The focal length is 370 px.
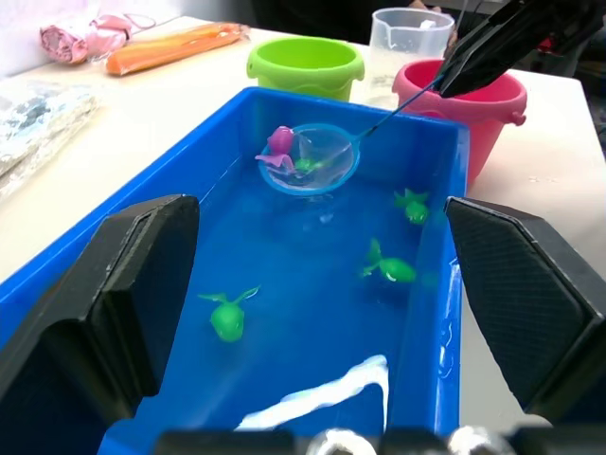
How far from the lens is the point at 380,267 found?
0.256 meters

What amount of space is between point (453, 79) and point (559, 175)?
0.691 ft

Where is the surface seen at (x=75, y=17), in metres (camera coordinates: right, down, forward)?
(-0.380, -0.346, 0.616)

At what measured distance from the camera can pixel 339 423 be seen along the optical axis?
0.183m

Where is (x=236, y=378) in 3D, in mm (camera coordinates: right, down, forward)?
(-36, 82, 200)

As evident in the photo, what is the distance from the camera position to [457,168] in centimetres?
24.4

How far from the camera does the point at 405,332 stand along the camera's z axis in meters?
0.214

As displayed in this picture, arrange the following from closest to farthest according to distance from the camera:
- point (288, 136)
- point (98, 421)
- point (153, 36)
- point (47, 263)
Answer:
point (98, 421) < point (47, 263) < point (288, 136) < point (153, 36)

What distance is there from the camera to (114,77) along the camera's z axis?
56.6 centimetres

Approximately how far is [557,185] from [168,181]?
0.368 meters

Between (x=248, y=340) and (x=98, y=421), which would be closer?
(x=98, y=421)

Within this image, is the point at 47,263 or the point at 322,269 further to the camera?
the point at 322,269

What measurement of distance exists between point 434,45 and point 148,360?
1.487 feet

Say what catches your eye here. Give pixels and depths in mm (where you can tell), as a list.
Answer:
- pink bucket (492, 103): 268 mm
- small net (308, 160)

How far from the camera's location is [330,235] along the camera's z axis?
0.283m

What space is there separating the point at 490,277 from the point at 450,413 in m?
0.078

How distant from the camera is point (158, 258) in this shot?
0.220 ft

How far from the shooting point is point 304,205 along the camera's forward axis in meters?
0.311
